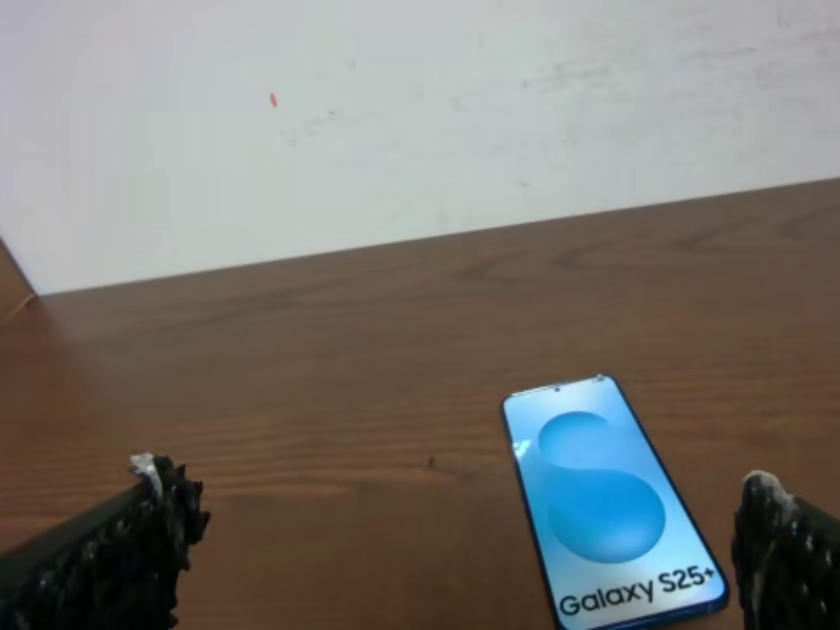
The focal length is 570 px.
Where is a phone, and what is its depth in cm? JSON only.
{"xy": [632, 574], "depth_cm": 25.0}
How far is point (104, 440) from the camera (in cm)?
41.2
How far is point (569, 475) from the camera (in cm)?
30.4
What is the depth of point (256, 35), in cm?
52.6
